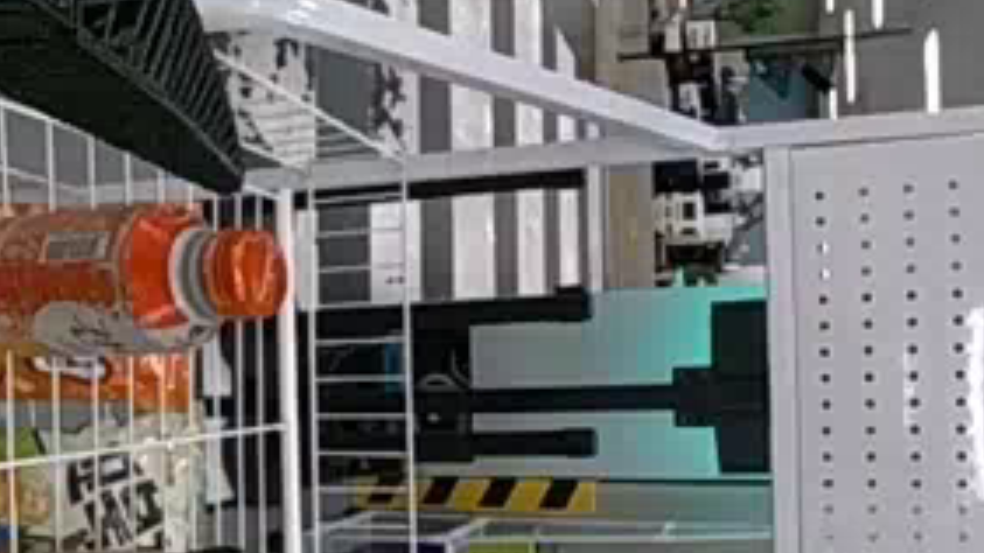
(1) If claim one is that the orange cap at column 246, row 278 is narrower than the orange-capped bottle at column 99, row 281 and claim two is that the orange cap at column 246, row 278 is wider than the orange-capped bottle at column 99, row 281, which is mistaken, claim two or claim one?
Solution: claim two
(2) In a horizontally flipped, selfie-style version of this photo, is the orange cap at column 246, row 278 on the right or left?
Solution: right
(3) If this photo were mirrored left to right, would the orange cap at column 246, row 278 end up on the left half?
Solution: no
